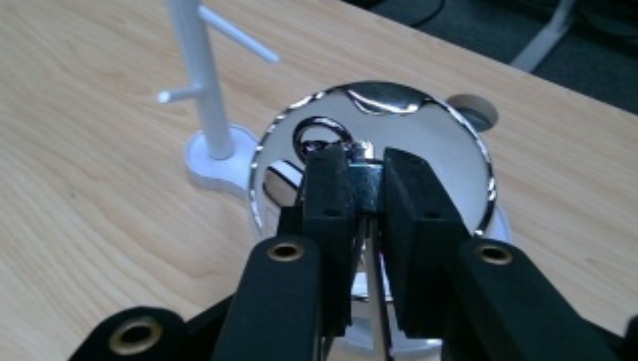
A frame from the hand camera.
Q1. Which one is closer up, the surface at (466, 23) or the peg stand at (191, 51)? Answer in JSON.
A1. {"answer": "peg stand at (191, 51)"}

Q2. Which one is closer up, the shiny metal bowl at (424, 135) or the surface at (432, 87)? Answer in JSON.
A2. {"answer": "shiny metal bowl at (424, 135)"}

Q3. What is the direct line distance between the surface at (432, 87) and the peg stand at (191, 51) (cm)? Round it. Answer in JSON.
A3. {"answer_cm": 24}

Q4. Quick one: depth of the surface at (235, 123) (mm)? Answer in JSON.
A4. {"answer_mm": 387}

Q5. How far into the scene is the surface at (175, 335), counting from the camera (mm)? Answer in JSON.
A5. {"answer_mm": 59}

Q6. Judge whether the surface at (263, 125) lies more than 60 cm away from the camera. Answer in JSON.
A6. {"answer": false}

